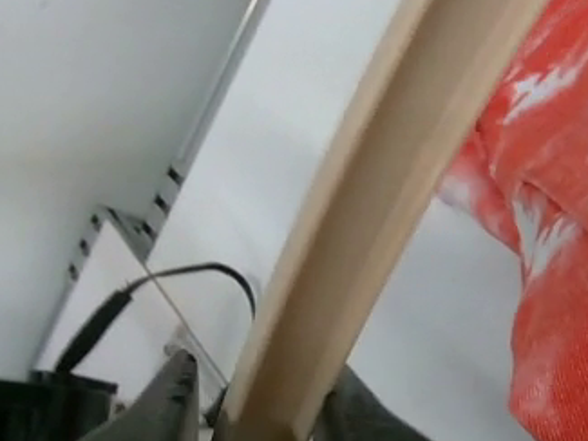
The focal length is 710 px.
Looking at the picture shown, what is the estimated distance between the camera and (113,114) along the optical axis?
671mm

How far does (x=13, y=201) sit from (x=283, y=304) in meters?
0.632

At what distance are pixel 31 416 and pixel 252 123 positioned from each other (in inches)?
10.69

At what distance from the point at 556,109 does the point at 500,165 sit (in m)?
0.033

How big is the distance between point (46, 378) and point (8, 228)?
1.126ft

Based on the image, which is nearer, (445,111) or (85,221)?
(445,111)

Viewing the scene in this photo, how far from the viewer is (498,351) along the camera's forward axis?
0.338 m

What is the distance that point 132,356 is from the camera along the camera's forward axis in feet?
1.928

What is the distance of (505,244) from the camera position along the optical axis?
34.8 cm

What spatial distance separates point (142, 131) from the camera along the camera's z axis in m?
0.685

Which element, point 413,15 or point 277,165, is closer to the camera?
point 413,15

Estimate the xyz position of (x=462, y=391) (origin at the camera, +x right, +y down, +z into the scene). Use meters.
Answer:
(0.081, 0.083, 0.345)

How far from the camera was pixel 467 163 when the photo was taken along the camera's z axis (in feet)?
1.171

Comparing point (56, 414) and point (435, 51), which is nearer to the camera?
point (435, 51)

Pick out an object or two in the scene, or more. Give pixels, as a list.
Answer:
- hanger (402,129)

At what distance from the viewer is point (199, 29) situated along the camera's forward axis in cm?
65.0

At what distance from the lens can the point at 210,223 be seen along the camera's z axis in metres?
0.550

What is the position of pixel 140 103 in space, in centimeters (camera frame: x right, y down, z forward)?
(-14.6, -10.9, 67.2)
